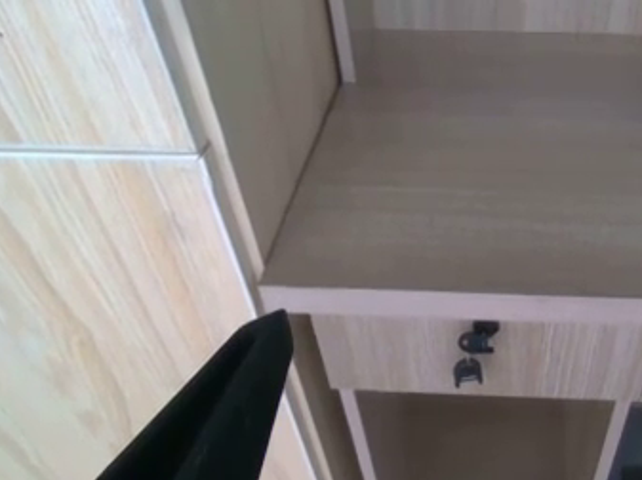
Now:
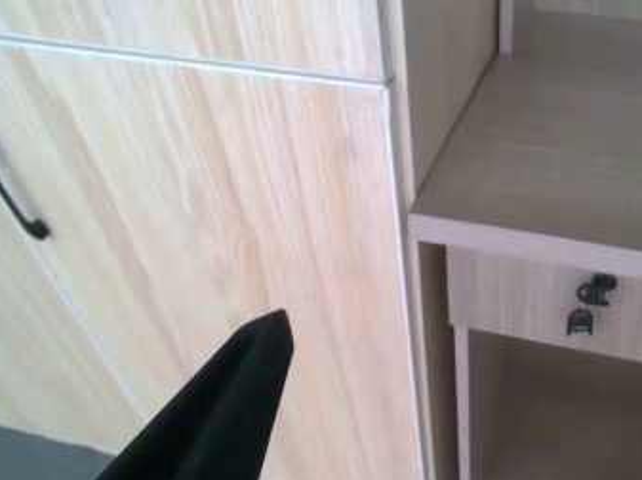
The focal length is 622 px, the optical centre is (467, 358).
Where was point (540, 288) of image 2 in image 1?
[419, 343]
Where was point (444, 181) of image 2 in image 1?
[296, 242]
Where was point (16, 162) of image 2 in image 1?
out of view
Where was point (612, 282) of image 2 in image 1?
[494, 328]
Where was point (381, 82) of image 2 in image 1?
[194, 152]
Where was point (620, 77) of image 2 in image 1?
[473, 96]
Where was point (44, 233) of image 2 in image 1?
out of view
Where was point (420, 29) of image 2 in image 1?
[231, 83]
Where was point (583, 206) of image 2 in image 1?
[451, 250]
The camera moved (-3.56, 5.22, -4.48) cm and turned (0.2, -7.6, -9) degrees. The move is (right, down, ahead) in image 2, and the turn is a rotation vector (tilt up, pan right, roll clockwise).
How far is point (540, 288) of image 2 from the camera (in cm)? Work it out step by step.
In image 1: (419, 343)
Lens distortion: small
Corrected for the turn = (419, 343) rotated by (-0.2, 7.6, 9) degrees = (504, 344)
Disparity in y = 344 − 288 = 56 px
Pixels from centre = 344 − 358 = -14 px
Depth = (focal length × move down − pixels from centre × move ahead) / disparity = (622 × 5.22 − (-14) × (-4.48)) / 56 = (3246.84 − 62.72) / 56 = 3184.12 / 56 = 56.9 cm
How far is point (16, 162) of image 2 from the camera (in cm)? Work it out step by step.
In image 1: out of view, so can't triangulate
Depth by eye ≈ 60.7 cm
